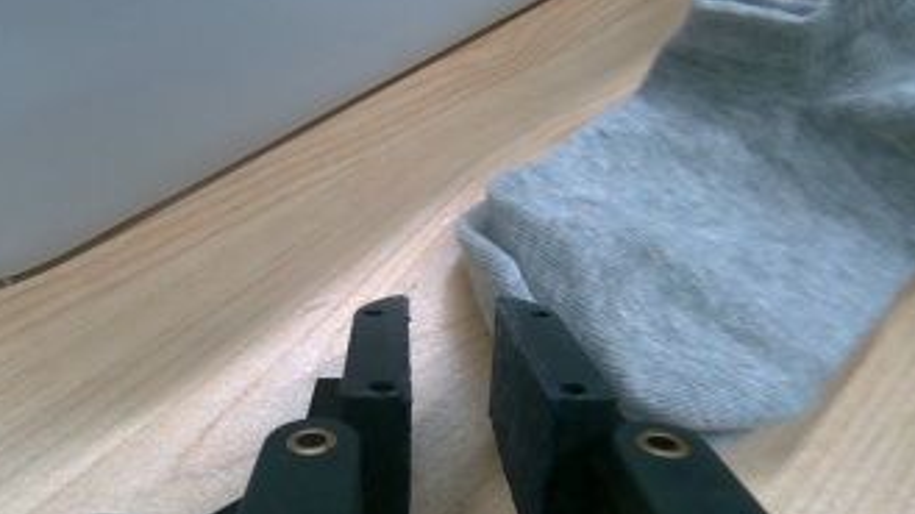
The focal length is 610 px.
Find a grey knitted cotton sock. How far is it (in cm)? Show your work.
Position in the image: (721, 231)
Edge pixels: (652, 74), (893, 296)
Apparent size = sqrt((893 - 652)^2 + (296 - 74)^2) = 328 px
True size: about 7.6 cm
Depth = focal length * true size / apparent size = 610 * 7.6 / 328 = 14.1 cm
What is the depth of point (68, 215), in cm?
12.6
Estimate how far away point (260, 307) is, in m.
0.129
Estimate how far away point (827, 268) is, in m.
0.126
